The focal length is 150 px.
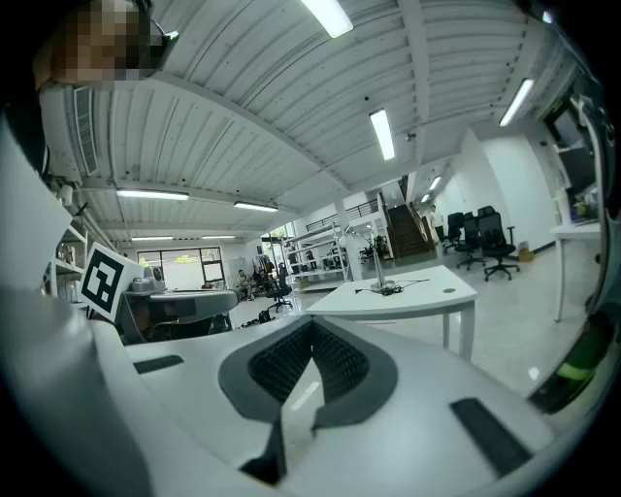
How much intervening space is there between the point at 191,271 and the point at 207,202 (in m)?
3.59

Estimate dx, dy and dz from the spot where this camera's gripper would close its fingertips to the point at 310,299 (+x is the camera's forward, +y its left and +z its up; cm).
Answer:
(360.5, 4.6, -136.6)

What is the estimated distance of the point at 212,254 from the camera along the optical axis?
209.40 inches

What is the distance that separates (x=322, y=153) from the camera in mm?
2510

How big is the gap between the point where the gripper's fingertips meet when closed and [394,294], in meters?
0.74

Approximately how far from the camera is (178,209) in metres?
2.87

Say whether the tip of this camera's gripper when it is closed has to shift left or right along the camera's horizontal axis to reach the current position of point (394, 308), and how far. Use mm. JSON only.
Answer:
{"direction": "right", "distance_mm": 347}

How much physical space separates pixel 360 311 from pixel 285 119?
7.615ft

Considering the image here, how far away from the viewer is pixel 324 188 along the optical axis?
3.95 meters

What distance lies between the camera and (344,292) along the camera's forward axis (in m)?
0.98

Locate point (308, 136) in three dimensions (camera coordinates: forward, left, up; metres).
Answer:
(2.006, 0.078, 1.720)

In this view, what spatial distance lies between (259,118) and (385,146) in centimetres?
189.2

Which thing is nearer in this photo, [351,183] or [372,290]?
[372,290]

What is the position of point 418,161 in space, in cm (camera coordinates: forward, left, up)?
(281.7, -255.9, 203.0)

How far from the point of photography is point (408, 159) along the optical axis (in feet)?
9.75

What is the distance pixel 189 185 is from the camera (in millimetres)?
2292

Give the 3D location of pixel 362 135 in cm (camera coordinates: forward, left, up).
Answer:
(213.0, -85.7, 191.1)

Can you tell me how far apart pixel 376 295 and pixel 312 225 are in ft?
16.15

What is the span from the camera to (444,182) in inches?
147.55

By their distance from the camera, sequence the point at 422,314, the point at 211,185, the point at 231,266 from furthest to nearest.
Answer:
the point at 231,266, the point at 211,185, the point at 422,314

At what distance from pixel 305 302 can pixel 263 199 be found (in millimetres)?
2928

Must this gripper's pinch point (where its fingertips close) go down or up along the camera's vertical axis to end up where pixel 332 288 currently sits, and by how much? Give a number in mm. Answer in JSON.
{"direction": "down", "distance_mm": 1221}

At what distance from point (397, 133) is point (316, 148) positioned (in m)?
1.54

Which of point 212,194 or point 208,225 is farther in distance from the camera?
point 208,225

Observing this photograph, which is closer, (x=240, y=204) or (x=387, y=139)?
(x=387, y=139)

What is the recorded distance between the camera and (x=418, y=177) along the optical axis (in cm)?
366.8

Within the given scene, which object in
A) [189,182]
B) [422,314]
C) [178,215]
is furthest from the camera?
[178,215]
